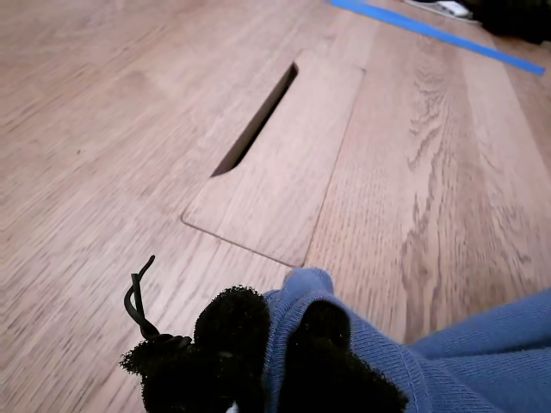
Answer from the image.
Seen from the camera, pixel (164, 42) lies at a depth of 13 inches.
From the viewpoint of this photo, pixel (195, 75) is 12 inches away.
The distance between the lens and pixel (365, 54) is 16 inches.
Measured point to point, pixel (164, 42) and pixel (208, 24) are 3 inches apart.
